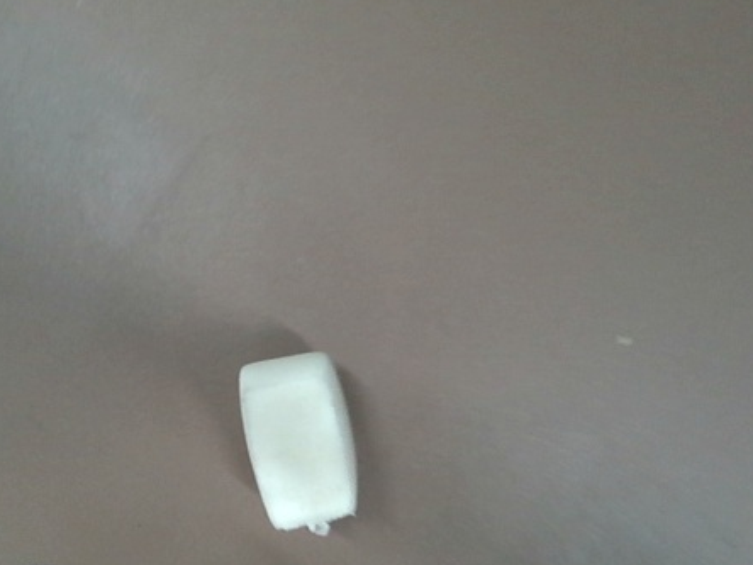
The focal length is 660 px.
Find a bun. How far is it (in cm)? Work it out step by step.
Pixel: (299, 440)
Endpoints: (249, 456), (353, 436)
Size in pixels = sqrt((353 - 249)^2 + (456 - 436)^2) = 106 px
Real size ≈ 3.7 cm
Distance = focal length * real size / size in pixels = 660 * 3.7 / 106 = 23.0 cm
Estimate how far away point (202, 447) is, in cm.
27.3
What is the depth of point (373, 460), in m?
0.272
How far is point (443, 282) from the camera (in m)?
0.266
